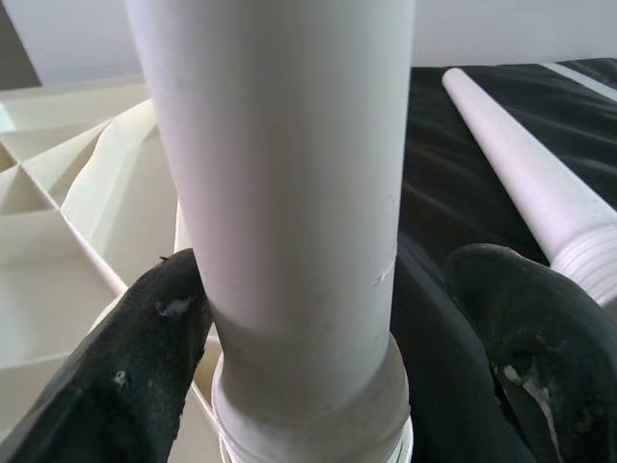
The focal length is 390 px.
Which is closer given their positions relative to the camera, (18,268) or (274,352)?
(274,352)

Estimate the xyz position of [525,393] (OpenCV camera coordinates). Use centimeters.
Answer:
(3.9, 3.0, 6.9)

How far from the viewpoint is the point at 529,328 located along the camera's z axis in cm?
6.7

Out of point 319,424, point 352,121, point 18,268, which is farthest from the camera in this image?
point 18,268

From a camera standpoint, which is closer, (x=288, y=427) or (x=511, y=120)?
(x=288, y=427)

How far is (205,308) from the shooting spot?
7.6cm

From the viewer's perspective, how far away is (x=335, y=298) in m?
0.06

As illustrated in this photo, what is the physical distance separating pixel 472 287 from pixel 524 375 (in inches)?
0.81

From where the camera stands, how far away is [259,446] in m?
0.08

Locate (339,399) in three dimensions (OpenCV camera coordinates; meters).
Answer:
(0.006, 0.033, 0.074)

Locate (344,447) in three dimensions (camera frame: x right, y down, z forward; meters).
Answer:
(0.007, 0.042, 0.074)

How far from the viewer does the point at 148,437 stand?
0.202 ft

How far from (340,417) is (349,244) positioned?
3.8cm

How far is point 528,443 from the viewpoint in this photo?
0.07 meters

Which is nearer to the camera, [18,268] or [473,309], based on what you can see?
[473,309]

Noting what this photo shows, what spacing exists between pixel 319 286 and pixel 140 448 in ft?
0.12

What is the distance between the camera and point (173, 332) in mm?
68

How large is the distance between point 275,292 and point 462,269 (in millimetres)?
47

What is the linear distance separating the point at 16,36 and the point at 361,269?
2.075 feet

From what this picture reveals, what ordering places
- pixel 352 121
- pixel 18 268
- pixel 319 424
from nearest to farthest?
1. pixel 352 121
2. pixel 319 424
3. pixel 18 268

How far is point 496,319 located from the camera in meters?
0.08

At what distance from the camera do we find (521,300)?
72 millimetres
